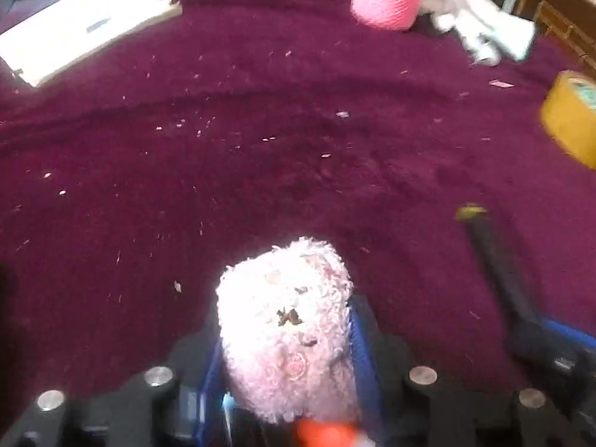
Operator: Tell me the width of the pink plush toy located at x=283, y=303 in the real world.
A. 1.8 centimetres B. 3.6 centimetres
Robot: B.
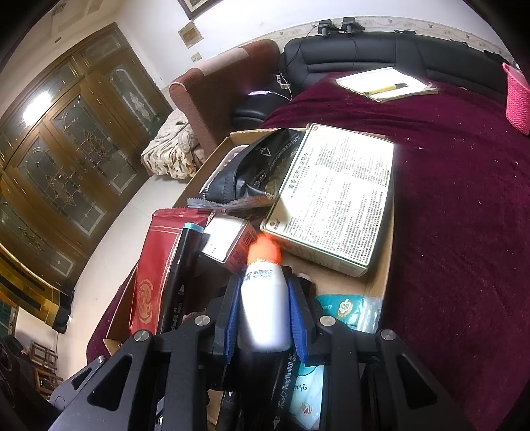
Operator: Tell me the width of the bottle located at x=264, y=310 in the real world. (in centimetres)
Robot: 2.5 centimetres
